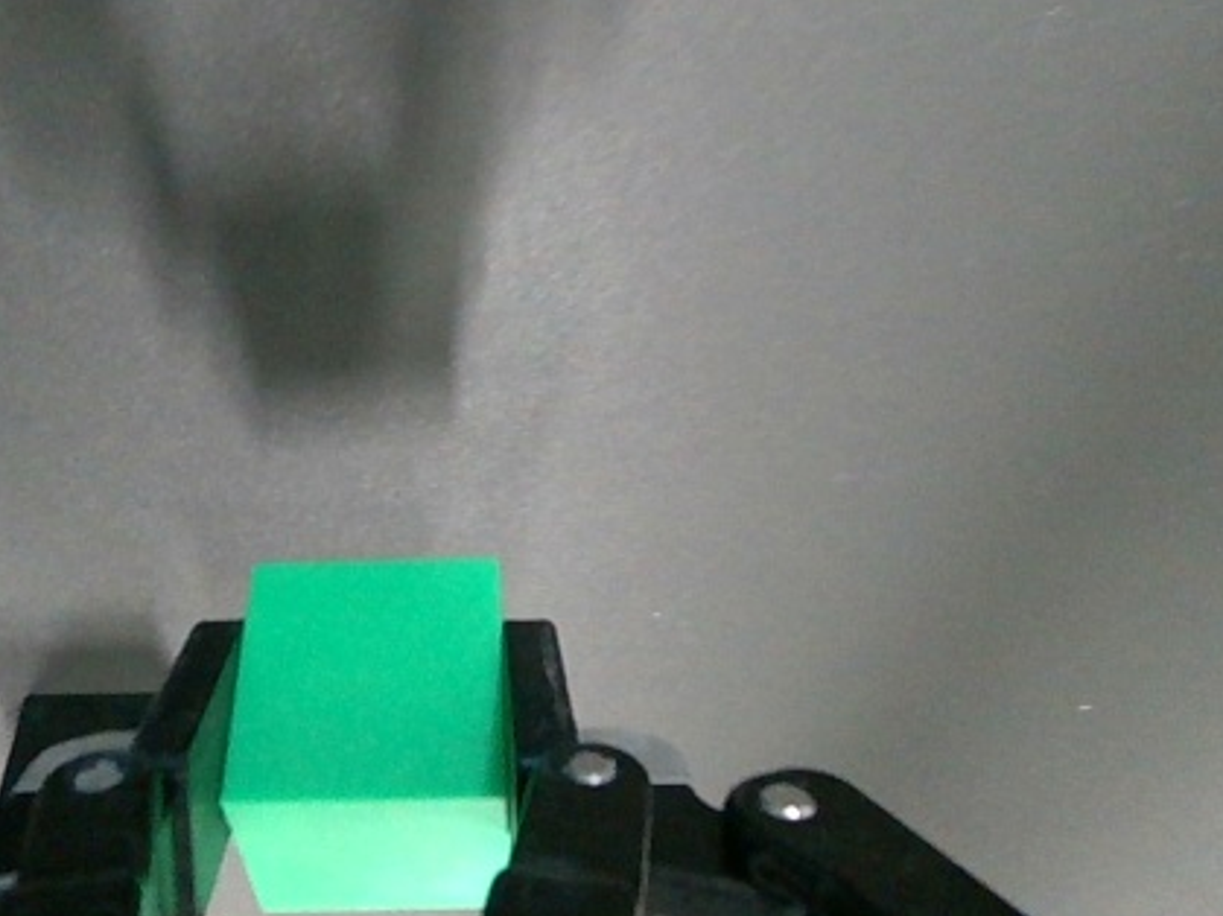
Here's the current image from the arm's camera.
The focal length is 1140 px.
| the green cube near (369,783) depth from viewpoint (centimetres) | 12.7 |
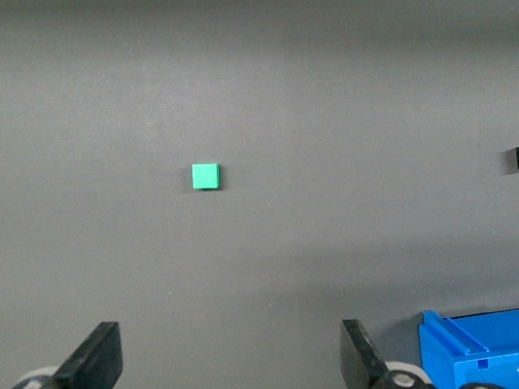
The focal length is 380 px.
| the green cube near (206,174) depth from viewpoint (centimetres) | 54.6 |
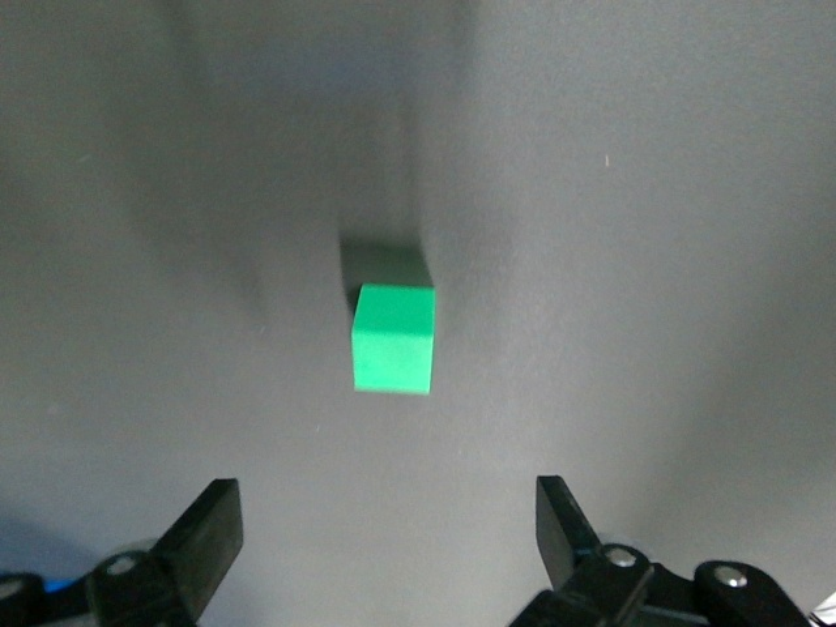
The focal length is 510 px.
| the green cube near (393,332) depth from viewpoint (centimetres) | 21.8 |
